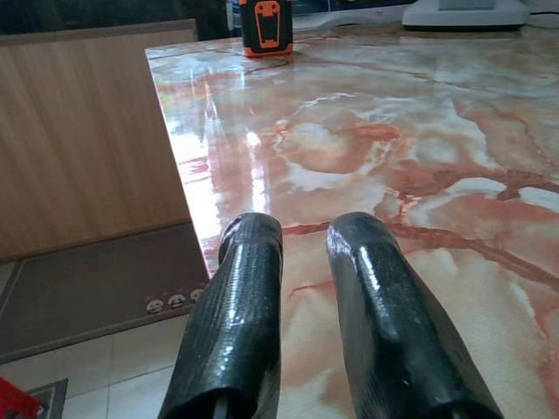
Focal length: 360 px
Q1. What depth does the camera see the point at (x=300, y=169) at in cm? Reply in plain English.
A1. Looks like 24.2 centimetres.

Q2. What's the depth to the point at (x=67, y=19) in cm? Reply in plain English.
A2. 89.7 centimetres, roughly.

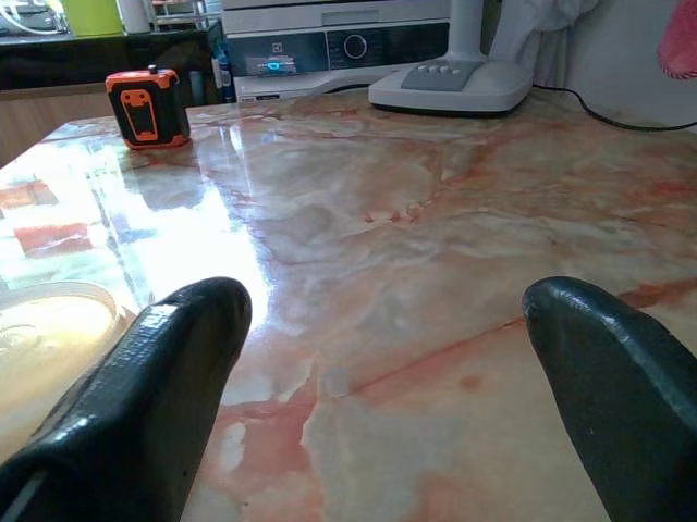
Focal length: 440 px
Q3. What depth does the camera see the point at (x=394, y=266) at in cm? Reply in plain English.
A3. Looks like 31.2 centimetres.

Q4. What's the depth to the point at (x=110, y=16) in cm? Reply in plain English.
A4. 103.0 centimetres, roughly.

